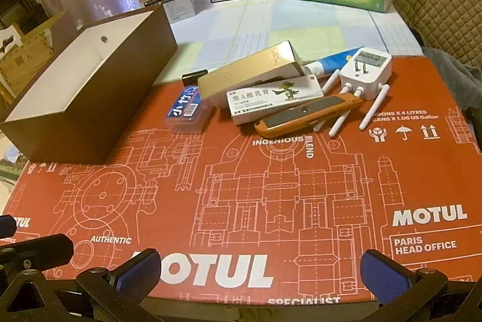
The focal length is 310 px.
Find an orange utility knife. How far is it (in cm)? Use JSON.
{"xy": [298, 117], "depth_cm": 39.0}
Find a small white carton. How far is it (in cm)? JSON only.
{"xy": [255, 102], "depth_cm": 39.7}
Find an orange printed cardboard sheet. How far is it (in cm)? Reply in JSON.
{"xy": [246, 217], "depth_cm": 34.3}
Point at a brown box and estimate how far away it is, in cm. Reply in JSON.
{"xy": [73, 112], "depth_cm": 37.2}
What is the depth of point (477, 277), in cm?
24.1
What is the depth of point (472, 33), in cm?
72.4
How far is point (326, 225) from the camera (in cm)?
31.7
